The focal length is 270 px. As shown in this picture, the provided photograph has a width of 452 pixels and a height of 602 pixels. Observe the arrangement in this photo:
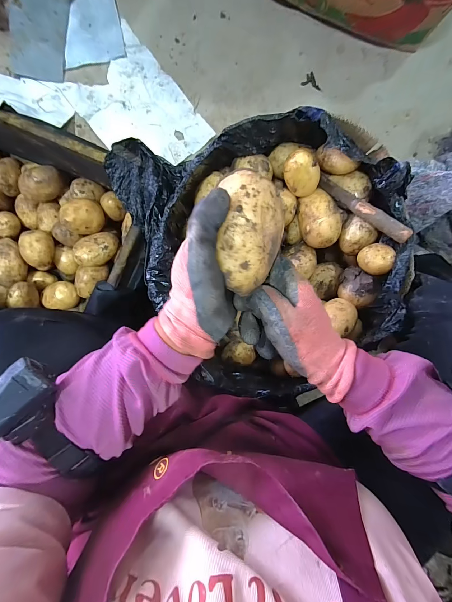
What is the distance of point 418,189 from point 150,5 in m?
0.807

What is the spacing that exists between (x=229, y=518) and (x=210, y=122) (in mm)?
800

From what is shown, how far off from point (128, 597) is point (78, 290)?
0.576 m

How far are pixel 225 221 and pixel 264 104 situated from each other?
25.05 inches

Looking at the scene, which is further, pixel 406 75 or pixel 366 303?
pixel 406 75

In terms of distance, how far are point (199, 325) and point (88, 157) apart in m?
0.413

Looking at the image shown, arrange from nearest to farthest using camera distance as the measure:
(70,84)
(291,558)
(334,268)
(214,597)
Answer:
(214,597), (291,558), (334,268), (70,84)

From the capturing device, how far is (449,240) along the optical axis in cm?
51.8

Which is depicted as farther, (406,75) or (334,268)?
(406,75)

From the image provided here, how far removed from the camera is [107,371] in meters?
0.234

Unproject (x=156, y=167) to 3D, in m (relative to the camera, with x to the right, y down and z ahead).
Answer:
(-0.119, -0.228, 0.464)

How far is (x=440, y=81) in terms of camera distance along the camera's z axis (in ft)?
2.297

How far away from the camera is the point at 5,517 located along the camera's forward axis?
18.4 centimetres

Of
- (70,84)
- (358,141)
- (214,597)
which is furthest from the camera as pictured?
(70,84)

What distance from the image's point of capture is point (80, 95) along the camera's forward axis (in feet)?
2.246

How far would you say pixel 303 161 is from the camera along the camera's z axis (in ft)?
1.462

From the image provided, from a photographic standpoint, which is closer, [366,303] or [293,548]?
[293,548]

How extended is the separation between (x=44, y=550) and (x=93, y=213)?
54.8cm

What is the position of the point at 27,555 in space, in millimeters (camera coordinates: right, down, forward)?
(-130, 168, 177)

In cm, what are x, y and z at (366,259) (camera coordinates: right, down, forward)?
(24.4, -7.2, 46.7)

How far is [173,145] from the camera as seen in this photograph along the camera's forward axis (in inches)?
27.01

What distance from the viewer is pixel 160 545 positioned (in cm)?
18.9

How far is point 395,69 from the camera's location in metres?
0.705
